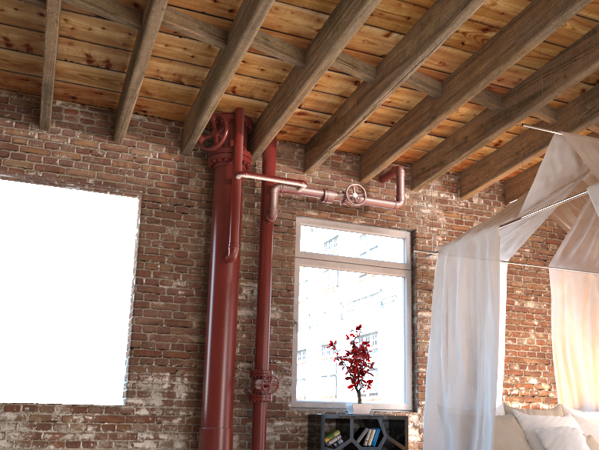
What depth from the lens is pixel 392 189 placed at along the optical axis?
6.83 metres

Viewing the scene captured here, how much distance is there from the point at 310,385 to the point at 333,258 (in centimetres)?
123

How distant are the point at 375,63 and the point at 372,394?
9.85 feet

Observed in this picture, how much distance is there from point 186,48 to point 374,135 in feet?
6.74

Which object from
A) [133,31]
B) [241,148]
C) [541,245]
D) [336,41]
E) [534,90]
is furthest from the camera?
[541,245]

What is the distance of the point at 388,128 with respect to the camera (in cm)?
625

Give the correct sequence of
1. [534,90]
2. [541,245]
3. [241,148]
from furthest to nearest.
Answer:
[541,245]
[241,148]
[534,90]

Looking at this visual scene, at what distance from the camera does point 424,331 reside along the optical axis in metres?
6.55

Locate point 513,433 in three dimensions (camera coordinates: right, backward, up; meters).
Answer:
(1.56, -4.79, -1.51)

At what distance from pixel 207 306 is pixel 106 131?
1.75m

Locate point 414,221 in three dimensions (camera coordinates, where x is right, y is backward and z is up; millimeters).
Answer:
(1164, -6835, 37)

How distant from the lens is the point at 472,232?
16.1ft

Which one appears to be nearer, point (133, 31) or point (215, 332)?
point (133, 31)

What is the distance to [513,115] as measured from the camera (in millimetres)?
5511

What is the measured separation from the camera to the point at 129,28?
4866 millimetres

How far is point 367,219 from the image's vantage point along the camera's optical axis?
6638 mm

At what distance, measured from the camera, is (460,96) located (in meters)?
5.21

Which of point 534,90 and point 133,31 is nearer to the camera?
point 133,31

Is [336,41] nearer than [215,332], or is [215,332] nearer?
[336,41]

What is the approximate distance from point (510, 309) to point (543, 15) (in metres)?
3.47

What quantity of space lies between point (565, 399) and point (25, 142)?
4894 mm

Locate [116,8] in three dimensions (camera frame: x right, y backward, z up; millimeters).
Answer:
(-1198, -4576, 1404)

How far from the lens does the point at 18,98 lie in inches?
225
